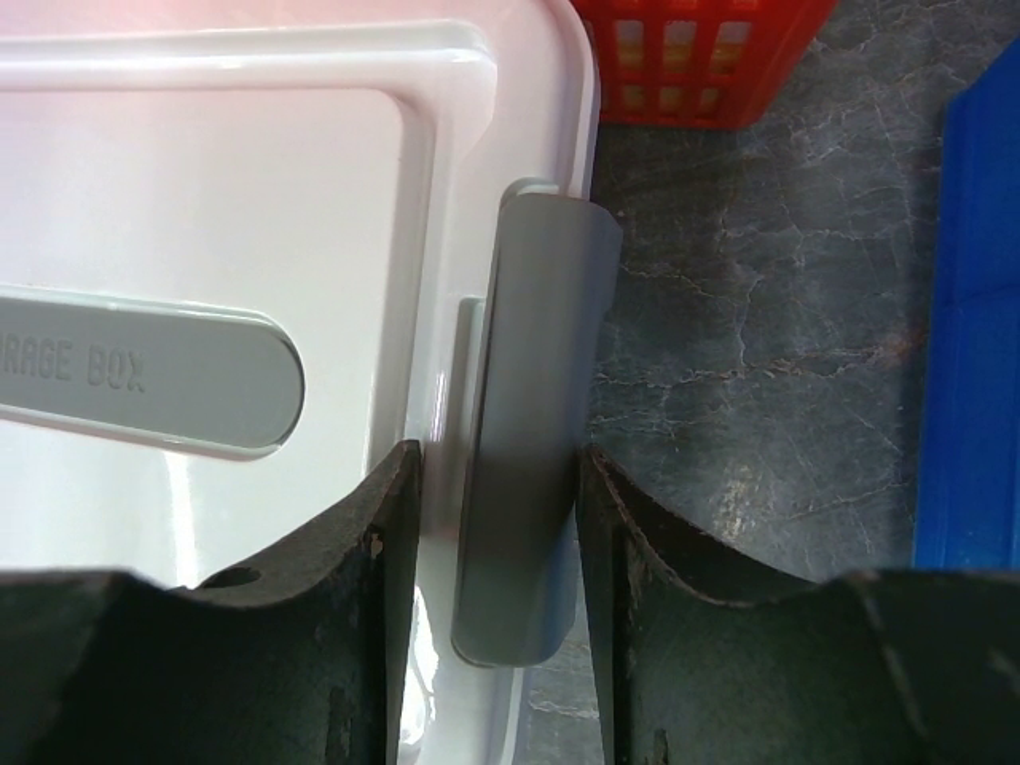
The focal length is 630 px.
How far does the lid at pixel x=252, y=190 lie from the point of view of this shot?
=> ~15.6 centimetres
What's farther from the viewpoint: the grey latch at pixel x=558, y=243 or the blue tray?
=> The blue tray
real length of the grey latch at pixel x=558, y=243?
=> ~10.1 centimetres
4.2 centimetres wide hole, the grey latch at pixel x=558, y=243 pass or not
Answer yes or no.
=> Yes
